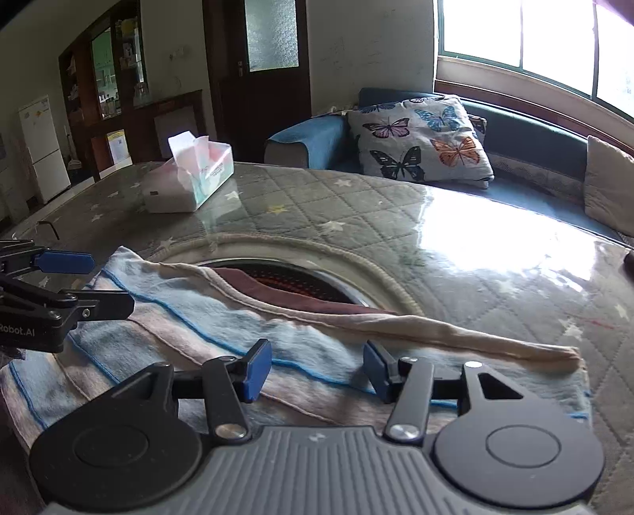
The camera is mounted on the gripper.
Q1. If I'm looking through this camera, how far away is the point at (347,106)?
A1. 156.5 cm

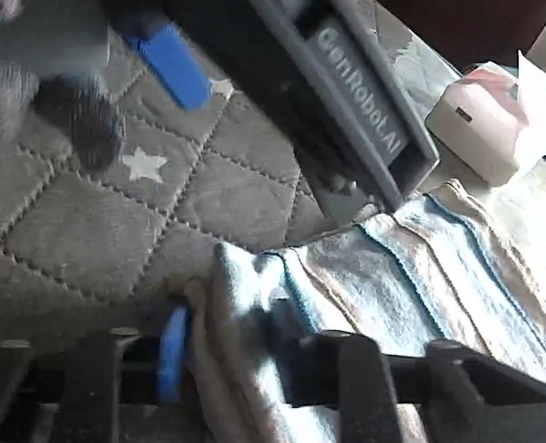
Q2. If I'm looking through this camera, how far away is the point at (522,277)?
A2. 25.8 cm

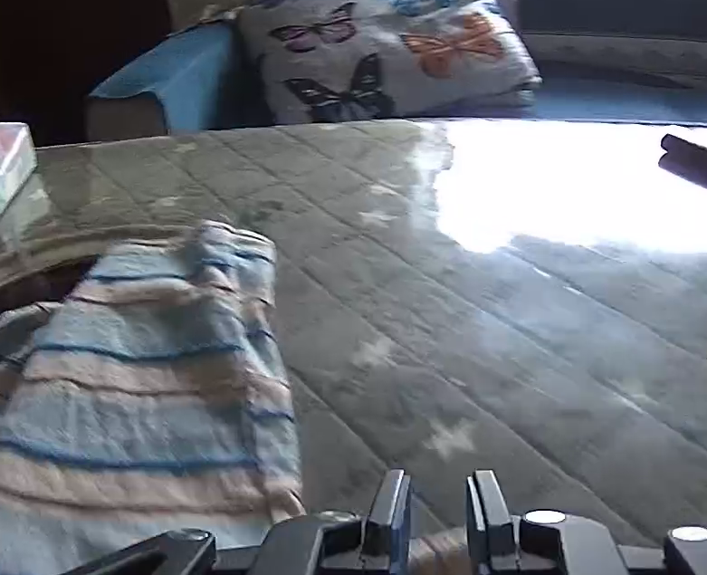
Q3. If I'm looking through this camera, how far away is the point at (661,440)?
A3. 27.3 cm

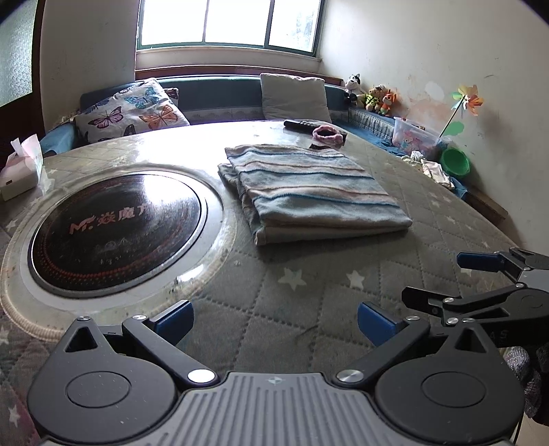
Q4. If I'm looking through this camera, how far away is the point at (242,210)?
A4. 28.9 cm

